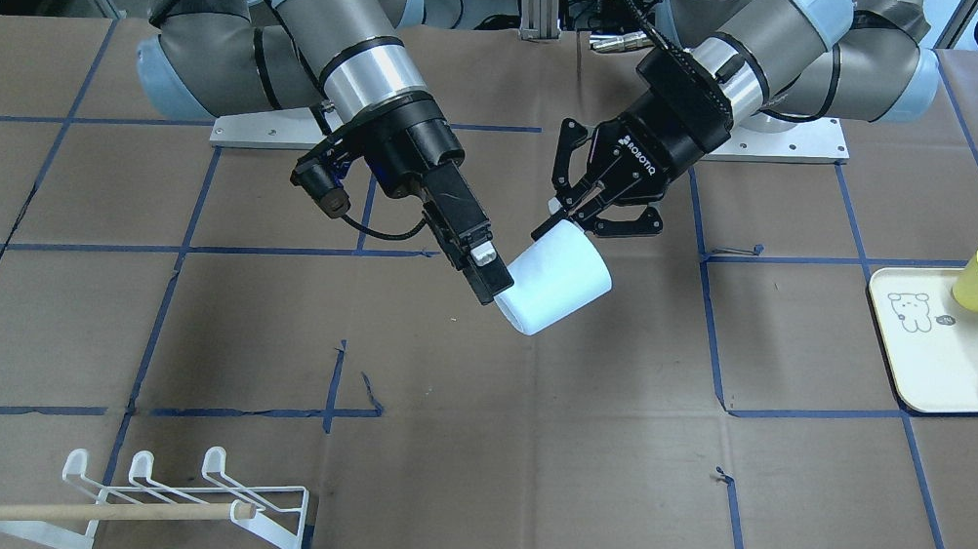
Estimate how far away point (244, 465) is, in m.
0.803
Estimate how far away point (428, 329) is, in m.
0.906
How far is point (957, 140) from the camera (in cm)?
113.8
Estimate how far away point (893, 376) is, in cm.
90.0
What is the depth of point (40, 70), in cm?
110.3
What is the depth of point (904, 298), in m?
0.964
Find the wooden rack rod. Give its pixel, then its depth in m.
(231, 509), 0.608 m
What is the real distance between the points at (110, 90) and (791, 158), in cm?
109.5
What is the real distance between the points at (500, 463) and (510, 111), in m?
0.582
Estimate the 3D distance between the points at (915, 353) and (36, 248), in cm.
121.4
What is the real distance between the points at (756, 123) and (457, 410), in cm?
65.1
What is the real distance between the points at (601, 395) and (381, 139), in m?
0.452
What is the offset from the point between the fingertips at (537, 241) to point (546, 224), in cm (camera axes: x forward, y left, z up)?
-1.1, -0.8, 1.3
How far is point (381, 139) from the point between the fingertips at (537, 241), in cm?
15.2
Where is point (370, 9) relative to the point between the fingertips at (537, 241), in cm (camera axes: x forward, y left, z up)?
-5.4, 12.9, 17.9
